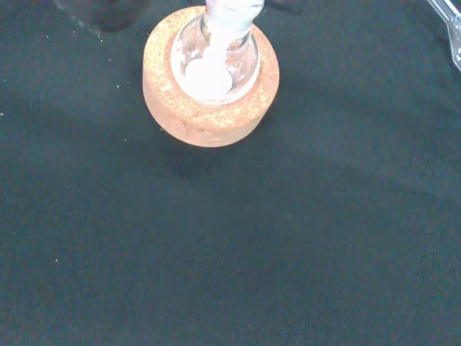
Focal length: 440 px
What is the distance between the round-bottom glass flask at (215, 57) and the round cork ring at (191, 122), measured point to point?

37 mm

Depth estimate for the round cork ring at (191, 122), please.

240 mm

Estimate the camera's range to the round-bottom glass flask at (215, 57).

235 mm

